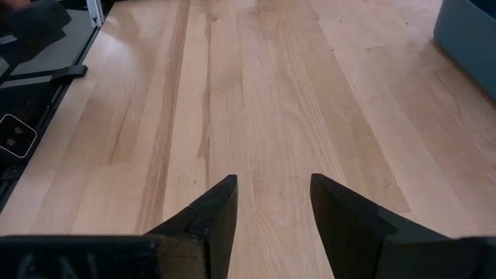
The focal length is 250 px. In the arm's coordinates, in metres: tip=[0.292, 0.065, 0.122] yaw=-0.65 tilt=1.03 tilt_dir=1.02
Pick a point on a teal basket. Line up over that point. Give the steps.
Teal basket: at (466, 24)
Where the gripper would land: (287, 257)
Error right in the picture ≈ 0.230 m
Error up in the picture ≈ 0.236 m
Picture right, in the arm's axes = (cos(yaw), sin(yaw)) = (cos(-0.65), sin(-0.65)) = (0.796, -0.605)
Picture up, in the arm's axes = (-sin(yaw), cos(yaw)) = (0.605, 0.796)
Move = error right × picture right + error up × picture up = 0.230 × (0.796, -0.605) + 0.236 × (0.605, 0.796) = (0.326, 0.049) m
Target = tip + move = (0.292, 0.065) + (0.326, 0.049) = (0.618, 0.114) m
Length of the move = √(0.326² + 0.049²) = 0.330 m
Lined up before moving (within 0.02 m)? 0.330 ≥ 0.02, so no
